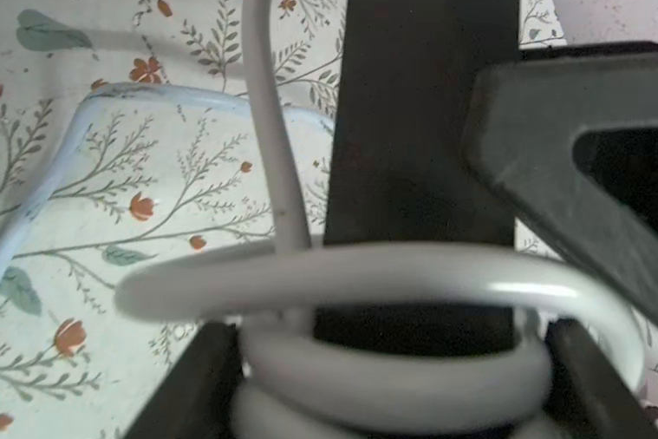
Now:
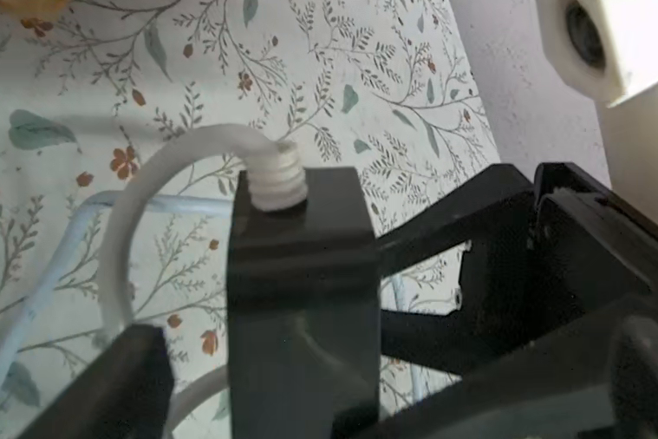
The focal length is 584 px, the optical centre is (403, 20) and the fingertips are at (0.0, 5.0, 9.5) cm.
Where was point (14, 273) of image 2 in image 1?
[17, 176]
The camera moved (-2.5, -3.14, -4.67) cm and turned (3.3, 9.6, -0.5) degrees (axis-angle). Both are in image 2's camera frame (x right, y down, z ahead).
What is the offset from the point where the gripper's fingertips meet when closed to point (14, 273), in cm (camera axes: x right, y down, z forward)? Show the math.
Match in image 1: (17, 176)
Lens distortion: small
With the camera's turn undone = (17, 176) rotated by (-3.3, -9.6, 0.5) degrees = (-154, 234)
Shift in x = -154 − 14 = -168 px
Pixels from centre = -154 − 403 = -557 px
Depth = (focal length × move right − pixels from centre × move ahead) / shift = (584 × (-2.5) − (-557) × (-4.67)) / (-168) = (-1460 − 2601.19) / (-168) = -4061.19 / (-168) = 24.2 cm
Right of the camera ≈ -16.1 cm
Down from the camera ≈ 9.9 cm
From the fingertips = (right, down, depth) − fingertips = (-16.1, 9.9, 24.2) − (0.0, 5.0, 9.5) = (-16.1, 4.9, 14.7) cm
Would closing now pinch that exact spot? no
